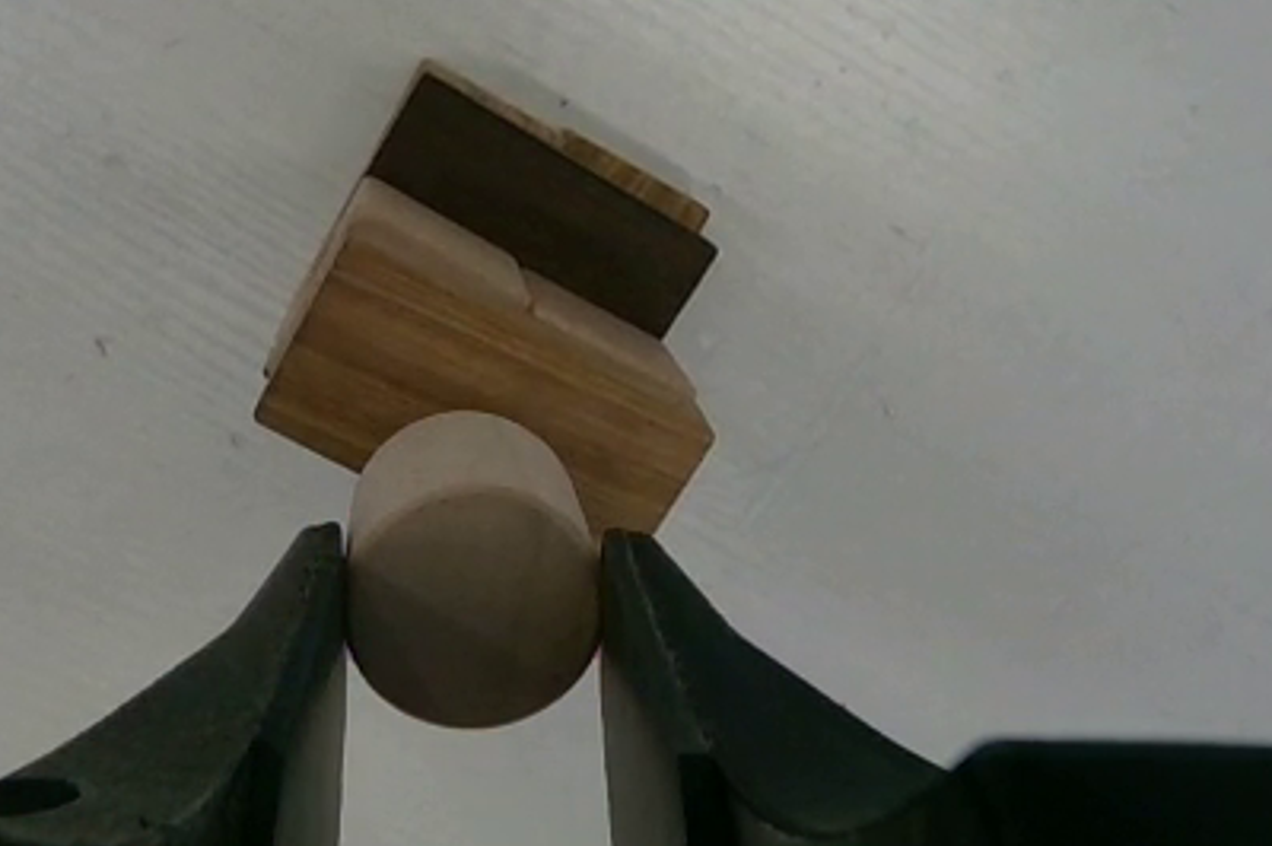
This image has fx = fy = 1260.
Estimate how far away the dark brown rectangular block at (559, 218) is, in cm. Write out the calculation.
Real span ≈ 5.7 cm
Edge pixels: (399, 121), (687, 295)
Span in the image = √((687 − 399)² + (295 − 121)²) = 336 px
Depth = focal length × real span / span in the image = 1260 × 5.7 / 336 = 21.4 cm
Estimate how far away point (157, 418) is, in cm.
24.8
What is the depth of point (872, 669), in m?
0.274
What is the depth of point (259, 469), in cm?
25.2
